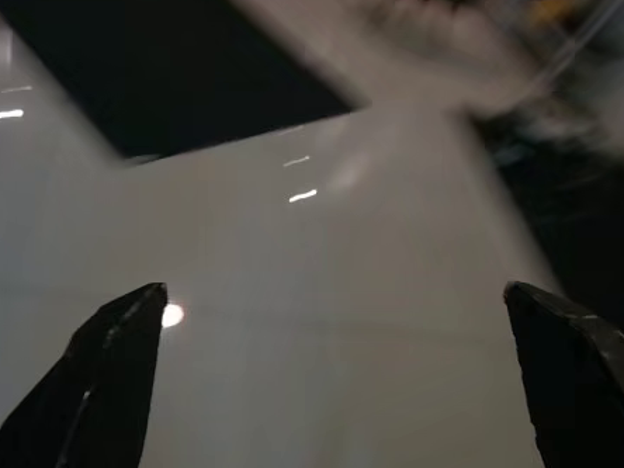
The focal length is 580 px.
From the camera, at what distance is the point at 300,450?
2.814 ft

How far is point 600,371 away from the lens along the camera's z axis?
0.080m

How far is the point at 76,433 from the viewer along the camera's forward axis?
7.1 centimetres

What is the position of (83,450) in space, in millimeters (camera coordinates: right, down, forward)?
(-29, 28, 72)

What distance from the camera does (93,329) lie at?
3.48 inches

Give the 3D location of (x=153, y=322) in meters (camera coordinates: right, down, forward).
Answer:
(-0.030, 0.017, 0.107)

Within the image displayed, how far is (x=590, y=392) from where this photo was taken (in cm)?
8.0

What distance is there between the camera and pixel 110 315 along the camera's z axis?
9.3 centimetres

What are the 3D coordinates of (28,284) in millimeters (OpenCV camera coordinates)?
(-434, 78, 868)

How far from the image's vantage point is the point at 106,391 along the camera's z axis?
8.0 centimetres

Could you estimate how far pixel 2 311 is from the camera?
838 millimetres

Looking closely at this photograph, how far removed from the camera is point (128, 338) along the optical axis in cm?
9.3
